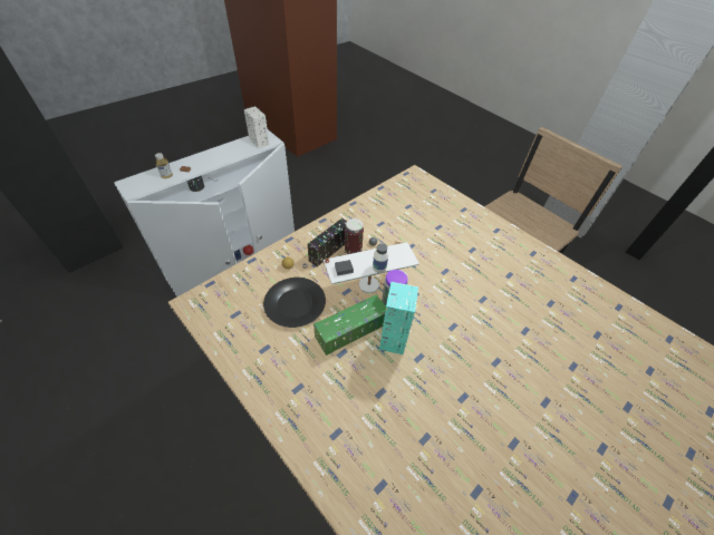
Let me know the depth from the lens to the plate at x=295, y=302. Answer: 115 cm
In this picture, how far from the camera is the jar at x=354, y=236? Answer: 122 cm
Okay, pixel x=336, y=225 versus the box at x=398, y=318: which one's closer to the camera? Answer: the box at x=398, y=318
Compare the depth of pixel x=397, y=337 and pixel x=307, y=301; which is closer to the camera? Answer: pixel x=397, y=337
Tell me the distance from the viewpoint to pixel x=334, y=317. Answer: 105 cm
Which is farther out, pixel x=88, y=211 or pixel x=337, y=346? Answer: pixel x=88, y=211
